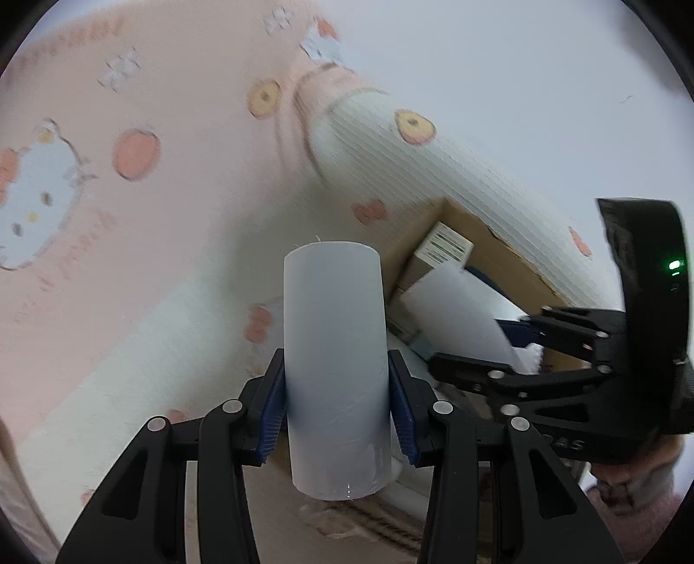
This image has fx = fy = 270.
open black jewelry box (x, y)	No open black jewelry box visible
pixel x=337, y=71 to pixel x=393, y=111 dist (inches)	4.5
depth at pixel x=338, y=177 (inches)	14.3
